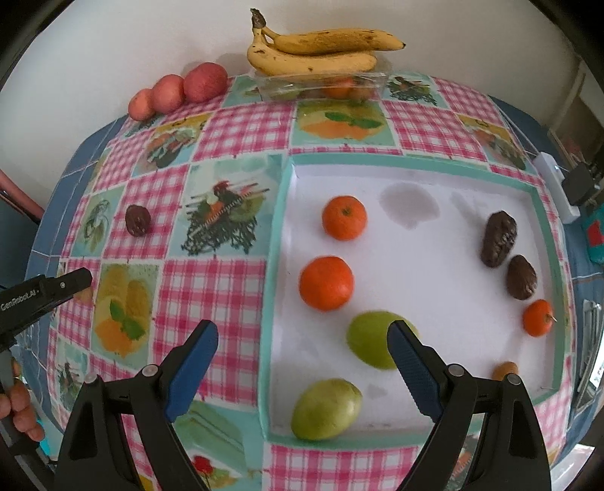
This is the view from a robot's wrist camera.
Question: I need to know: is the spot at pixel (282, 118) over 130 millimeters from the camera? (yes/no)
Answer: Yes

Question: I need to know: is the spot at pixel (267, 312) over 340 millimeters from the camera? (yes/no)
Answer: No

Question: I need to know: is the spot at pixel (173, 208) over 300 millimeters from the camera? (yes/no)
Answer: No

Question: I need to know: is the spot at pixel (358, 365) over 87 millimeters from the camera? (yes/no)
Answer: Yes

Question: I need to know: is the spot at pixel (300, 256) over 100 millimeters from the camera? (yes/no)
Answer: Yes

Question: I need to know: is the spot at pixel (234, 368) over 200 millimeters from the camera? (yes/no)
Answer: No

